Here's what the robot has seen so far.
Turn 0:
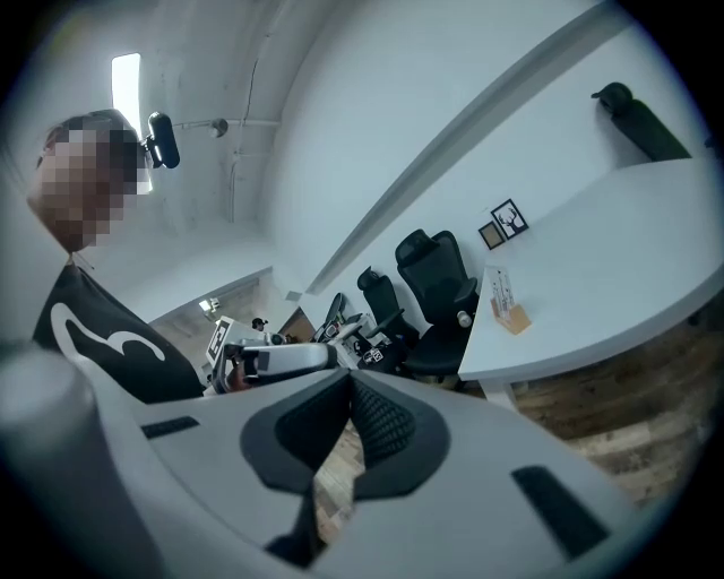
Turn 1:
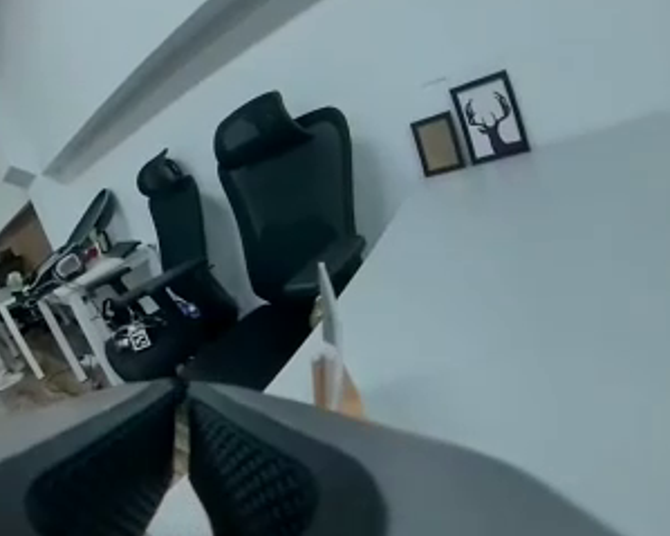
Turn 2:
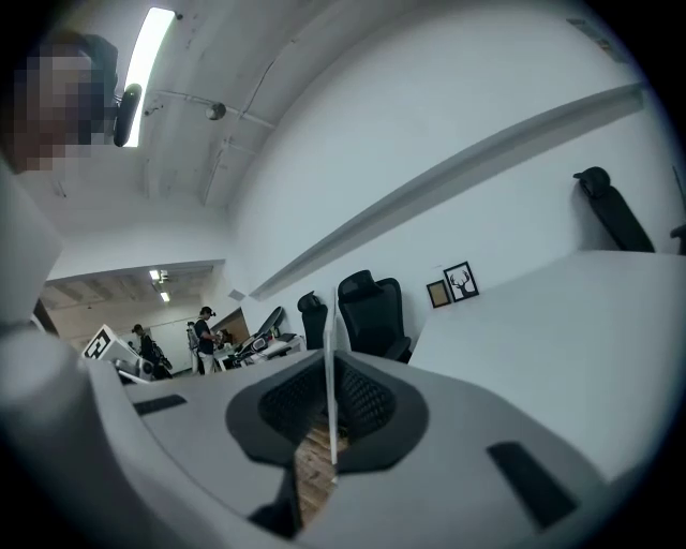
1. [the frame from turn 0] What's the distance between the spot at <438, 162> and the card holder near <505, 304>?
1.055 m
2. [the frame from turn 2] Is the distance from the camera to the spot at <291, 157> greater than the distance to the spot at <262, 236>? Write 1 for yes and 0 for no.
0
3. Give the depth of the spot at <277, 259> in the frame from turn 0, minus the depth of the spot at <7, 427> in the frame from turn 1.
2.505 m
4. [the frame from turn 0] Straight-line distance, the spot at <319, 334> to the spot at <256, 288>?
3.939 m
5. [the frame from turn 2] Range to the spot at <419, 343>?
0.571 m
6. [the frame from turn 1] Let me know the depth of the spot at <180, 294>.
1.226 m
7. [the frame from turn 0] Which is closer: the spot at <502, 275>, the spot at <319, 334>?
the spot at <502, 275>
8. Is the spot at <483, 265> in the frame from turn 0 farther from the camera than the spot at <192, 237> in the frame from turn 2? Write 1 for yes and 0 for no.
0
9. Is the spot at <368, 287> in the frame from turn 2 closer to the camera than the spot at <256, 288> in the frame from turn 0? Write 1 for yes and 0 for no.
1
